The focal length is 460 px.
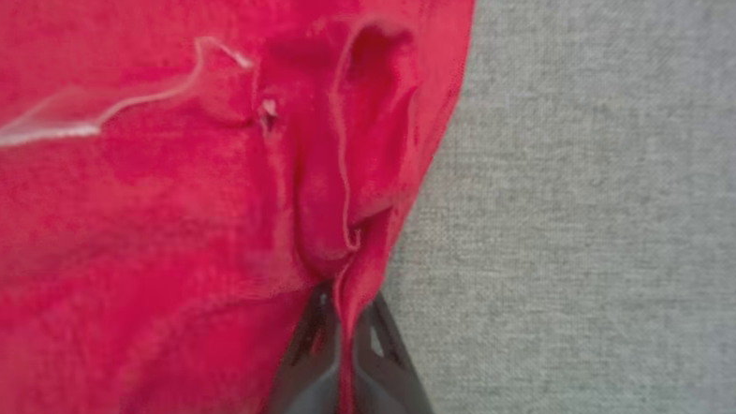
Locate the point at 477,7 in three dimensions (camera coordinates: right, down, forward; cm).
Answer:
(2.2, -4.2, 10.3)

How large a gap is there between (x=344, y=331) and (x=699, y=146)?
0.286 feet

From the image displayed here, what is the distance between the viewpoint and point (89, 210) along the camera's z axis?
89 millimetres

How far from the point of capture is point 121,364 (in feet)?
0.295

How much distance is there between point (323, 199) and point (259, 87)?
0.085 ft

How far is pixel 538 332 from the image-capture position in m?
0.103

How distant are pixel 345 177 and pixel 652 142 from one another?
6.8cm

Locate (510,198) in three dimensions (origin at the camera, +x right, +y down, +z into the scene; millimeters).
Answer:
(30, -2, 102)

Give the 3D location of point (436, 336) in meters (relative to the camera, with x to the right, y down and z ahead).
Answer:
(0.015, 0.029, 0.101)

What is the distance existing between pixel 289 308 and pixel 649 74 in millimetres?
92

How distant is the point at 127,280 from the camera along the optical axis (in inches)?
3.60

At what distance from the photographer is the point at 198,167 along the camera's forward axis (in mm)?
92

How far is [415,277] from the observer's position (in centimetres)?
10.0

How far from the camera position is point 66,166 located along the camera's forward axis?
0.090 m

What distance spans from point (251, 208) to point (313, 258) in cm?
1.6

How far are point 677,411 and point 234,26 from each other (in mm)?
128

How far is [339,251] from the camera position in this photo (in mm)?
89

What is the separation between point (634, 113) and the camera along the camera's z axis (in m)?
0.106
